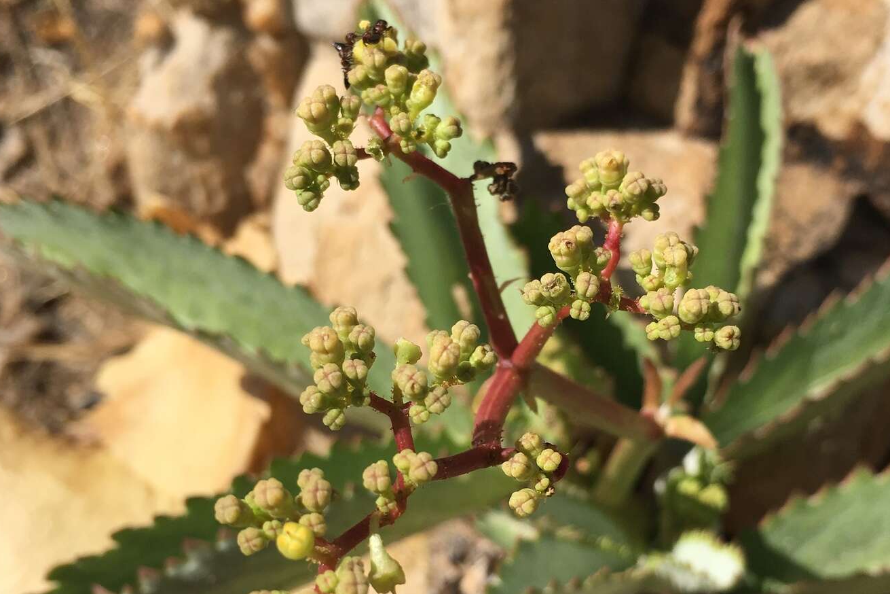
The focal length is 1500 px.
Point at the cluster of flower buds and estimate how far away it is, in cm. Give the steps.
Location: (400, 88)
Edge pixels: (359, 23), (445, 155)
Span in pixels = √((445 − 359)² + (155 − 23)²) = 158 px
Physical span ≈ 2.0 cm
Distance = focal length × physical span / span in pixels = 1500 × 2.0 / 158 = 19.0 cm
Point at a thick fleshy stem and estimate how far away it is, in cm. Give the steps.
Location: (467, 233)
Edge pixels: (381, 108), (514, 344)
Span in pixels = √((514 − 381)² + (344 − 108)²) = 271 px
Physical span ≈ 3.7 cm
Distance = focal length × physical span / span in pixels = 1500 × 3.7 / 271 = 20.5 cm
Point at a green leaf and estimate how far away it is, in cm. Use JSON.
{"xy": [176, 283], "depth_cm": 27.7}
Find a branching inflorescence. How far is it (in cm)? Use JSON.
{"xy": [443, 356], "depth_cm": 18.1}
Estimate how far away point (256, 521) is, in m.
0.182
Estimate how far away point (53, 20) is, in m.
0.415
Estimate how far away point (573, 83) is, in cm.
32.7
